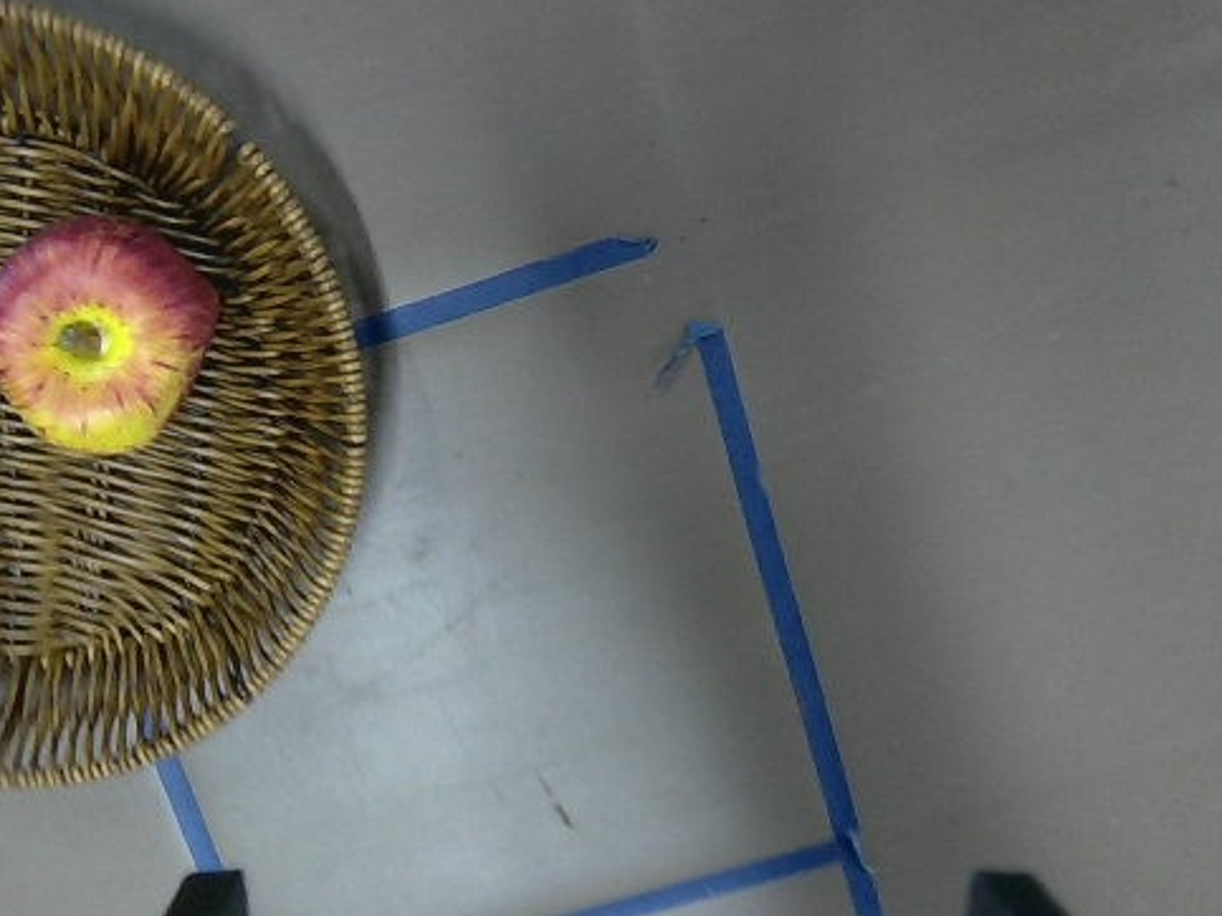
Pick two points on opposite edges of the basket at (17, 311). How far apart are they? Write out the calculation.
True size: about 24.8 cm
Edge pixels: (17, 3), (17, 785)
Size in pixels = 785 - 3 = 782 px
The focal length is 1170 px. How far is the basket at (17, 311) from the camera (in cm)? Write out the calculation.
Depth = focal length * true size / size in pixels = 1170 * 24.8 / 782 = 37.1 cm
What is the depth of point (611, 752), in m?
0.433
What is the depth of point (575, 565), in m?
0.417
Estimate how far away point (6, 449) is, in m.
0.402
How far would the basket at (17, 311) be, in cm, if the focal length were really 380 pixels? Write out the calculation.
Depth = focal length * true size / size in pixels = 380 * 24.8 / 782 = 12.1 cm
